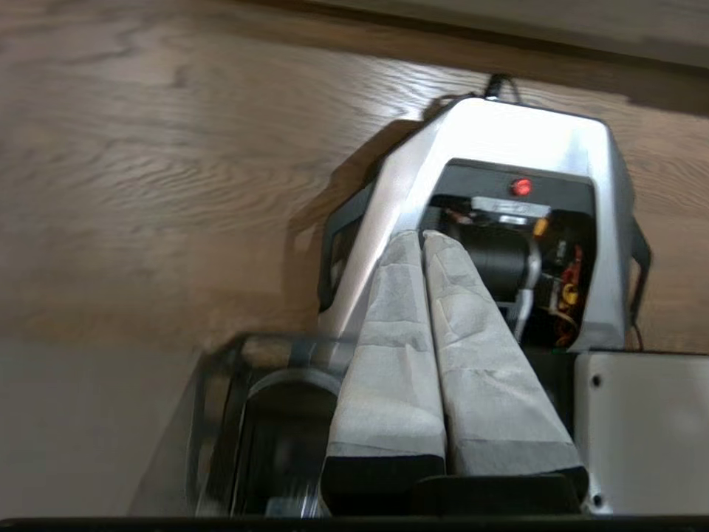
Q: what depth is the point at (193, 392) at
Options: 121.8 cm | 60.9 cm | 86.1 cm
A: 86.1 cm
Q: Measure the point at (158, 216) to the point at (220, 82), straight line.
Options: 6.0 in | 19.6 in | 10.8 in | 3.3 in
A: 10.8 in
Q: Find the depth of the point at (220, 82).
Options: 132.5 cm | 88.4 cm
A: 88.4 cm
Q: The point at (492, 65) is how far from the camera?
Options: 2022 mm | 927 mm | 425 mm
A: 927 mm
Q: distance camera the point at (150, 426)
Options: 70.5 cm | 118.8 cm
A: 70.5 cm
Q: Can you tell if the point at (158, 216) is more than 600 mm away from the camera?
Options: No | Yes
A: Yes
